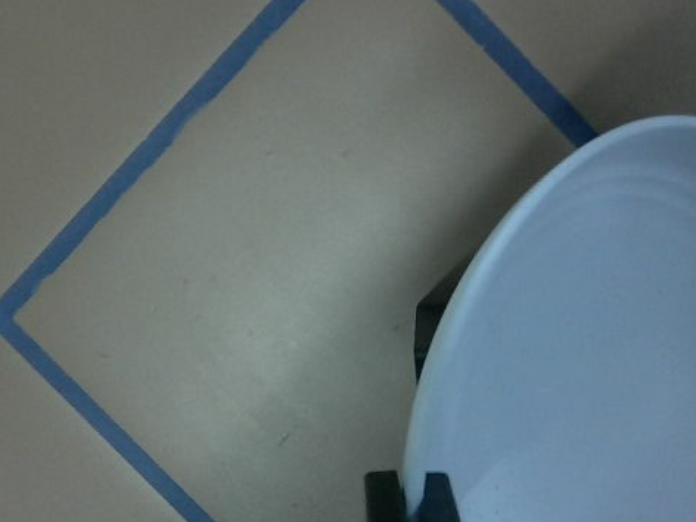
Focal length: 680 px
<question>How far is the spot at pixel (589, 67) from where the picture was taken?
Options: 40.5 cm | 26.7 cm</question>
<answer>26.7 cm</answer>
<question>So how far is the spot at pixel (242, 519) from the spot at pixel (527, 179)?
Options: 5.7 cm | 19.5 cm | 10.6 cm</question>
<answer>19.5 cm</answer>
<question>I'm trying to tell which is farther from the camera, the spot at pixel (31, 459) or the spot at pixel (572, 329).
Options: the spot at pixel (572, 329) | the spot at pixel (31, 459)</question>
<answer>the spot at pixel (31, 459)</answer>
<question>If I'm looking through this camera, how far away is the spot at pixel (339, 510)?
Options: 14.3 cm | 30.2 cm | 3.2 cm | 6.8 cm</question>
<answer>30.2 cm</answer>
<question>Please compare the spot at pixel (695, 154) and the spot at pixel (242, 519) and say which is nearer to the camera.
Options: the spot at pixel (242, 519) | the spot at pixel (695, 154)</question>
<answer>the spot at pixel (695, 154)</answer>
